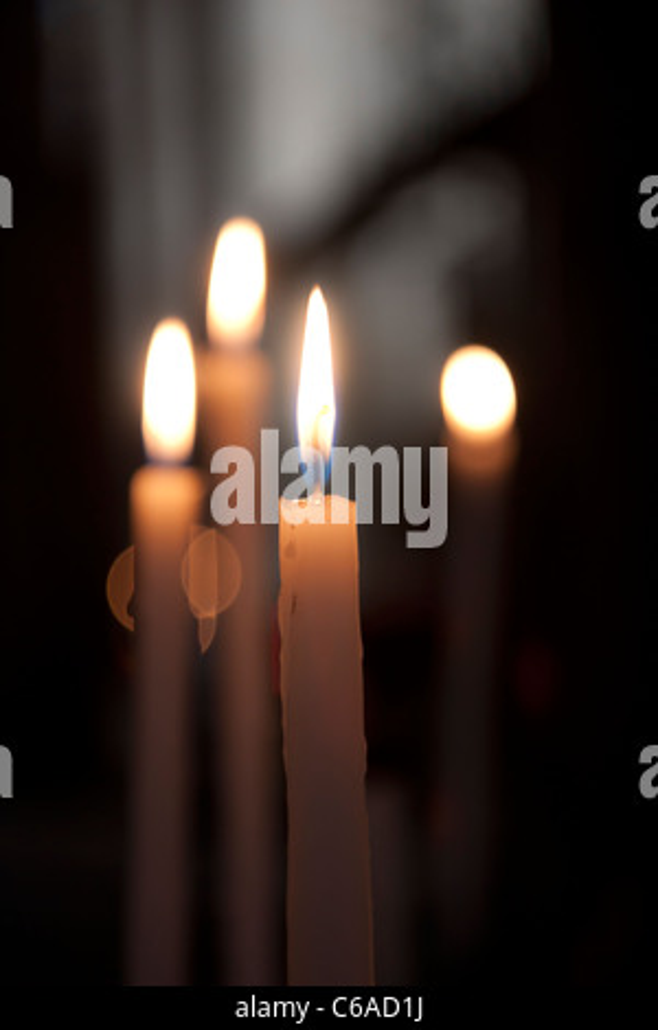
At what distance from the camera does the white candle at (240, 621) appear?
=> 529 millimetres
